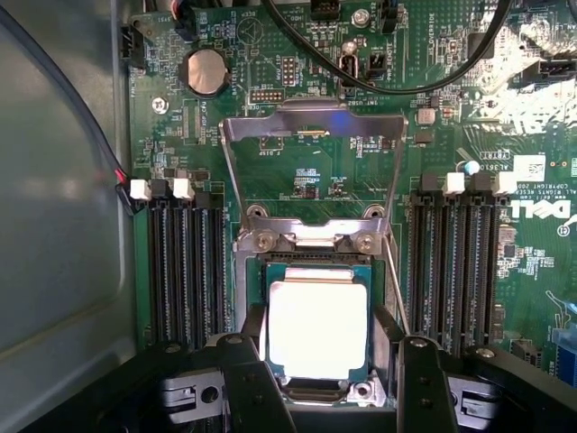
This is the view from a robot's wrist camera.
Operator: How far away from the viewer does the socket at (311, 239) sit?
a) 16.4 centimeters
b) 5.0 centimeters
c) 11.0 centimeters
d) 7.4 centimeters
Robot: a)
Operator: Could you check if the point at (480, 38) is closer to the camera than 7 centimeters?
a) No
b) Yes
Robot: a)
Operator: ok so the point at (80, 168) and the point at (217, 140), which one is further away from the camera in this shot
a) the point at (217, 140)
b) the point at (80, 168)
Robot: a)
